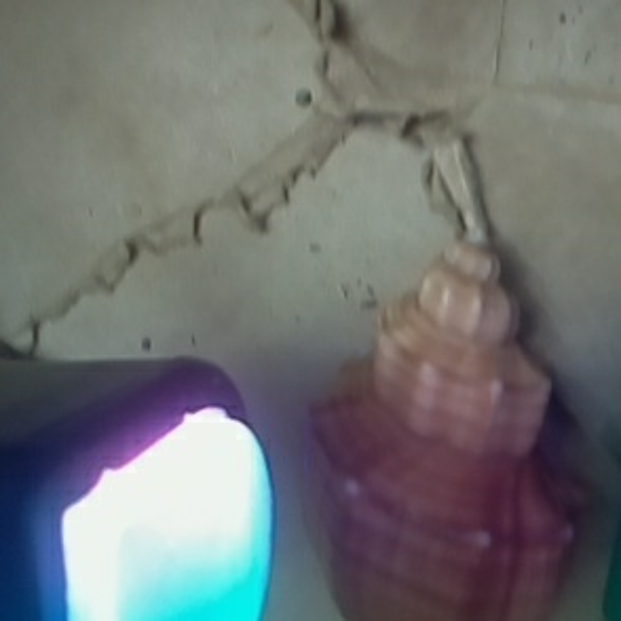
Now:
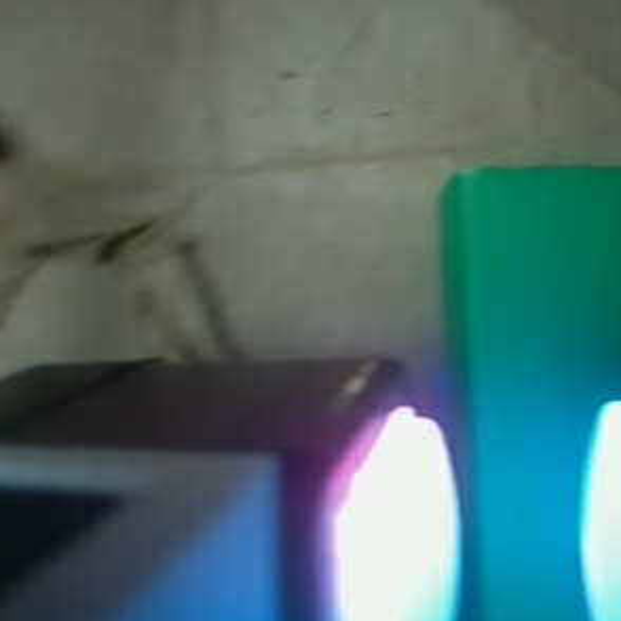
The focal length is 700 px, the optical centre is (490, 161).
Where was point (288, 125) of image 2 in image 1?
[558, 58]
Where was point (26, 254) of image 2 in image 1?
[350, 118]
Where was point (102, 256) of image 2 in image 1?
[403, 131]
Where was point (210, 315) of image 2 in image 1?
[472, 196]
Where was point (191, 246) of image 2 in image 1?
[469, 138]
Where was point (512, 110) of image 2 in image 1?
out of view
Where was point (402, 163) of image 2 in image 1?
out of view
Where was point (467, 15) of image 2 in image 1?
out of view
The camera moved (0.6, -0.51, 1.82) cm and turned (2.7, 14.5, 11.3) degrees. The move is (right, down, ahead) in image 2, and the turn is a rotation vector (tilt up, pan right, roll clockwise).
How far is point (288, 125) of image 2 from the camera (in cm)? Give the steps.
In image 1: (558, 58)
Lens distortion: small
Without the rotation = (558, 58) rotated by (-2.7, -14.5, -11.3) degrees = (362, 97)
Parallax in x = 362 - 288 = 74 px
Pixels from centre = 362 - 490 = -128 px
Depth = (focal length · move right - pixels from centre · move ahead) / parallax = (700 · 0.6 - (-128) · 1.82) / 74 = (420 - (-232.96)) / 74 = 652.96 / 74 = 8.8 cm
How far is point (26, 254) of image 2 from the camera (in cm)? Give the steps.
In image 1: (350, 118)
Lens distortion: too large to triangulate
Depth by eye ≈ 7.7 cm
